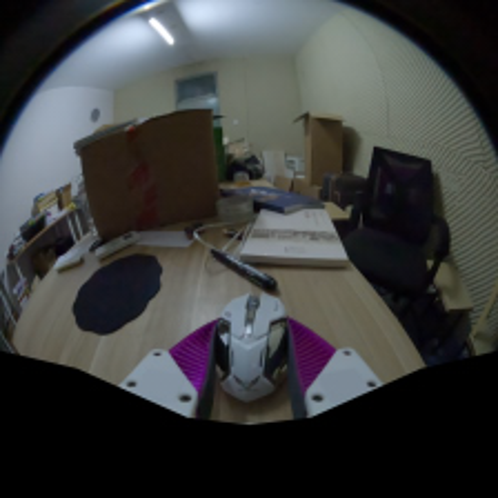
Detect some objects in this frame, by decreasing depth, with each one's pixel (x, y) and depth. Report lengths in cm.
- brown cardboard box: [281, 183], 276.6 cm
- brown cardboard box: [301, 185], 220.1 cm
- brown cardboard box: [323, 132], 162.7 cm
- black office chair: [396, 241], 84.1 cm
- blue book: [281, 201], 52.3 cm
- clear plastic container: [232, 207], 45.8 cm
- brown cardboard box: [158, 172], 44.6 cm
- white power strip: [130, 238], 42.9 cm
- white book: [307, 236], 35.1 cm
- black pen: [247, 272], 27.8 cm
- black mouse pad: [118, 292], 27.0 cm

